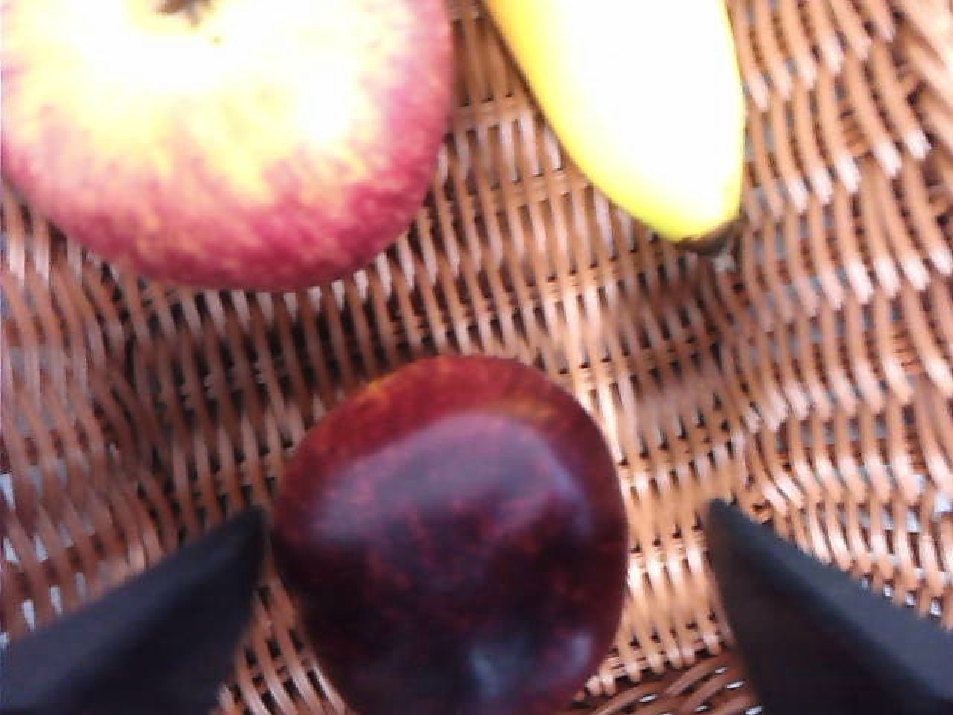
Question: If crop_x is updated from the apple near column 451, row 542's center x to the banana's center x, does the crop move toward the right or left?
[a] right
[b] left
Answer: [a]

Question: Suppose the picture is reflected across a vertical line. Would the apple then sit to the right or left of the banana?
[a] left
[b] right
Answer: [b]

